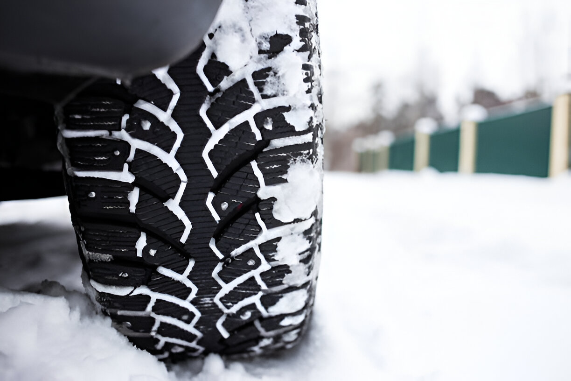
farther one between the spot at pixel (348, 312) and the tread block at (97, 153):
the spot at pixel (348, 312)
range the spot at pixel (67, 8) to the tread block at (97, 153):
4.5 inches
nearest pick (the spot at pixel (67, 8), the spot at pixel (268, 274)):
the spot at pixel (67, 8)
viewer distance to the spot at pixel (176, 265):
15.5 inches
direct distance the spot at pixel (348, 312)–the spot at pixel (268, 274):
4.6 inches
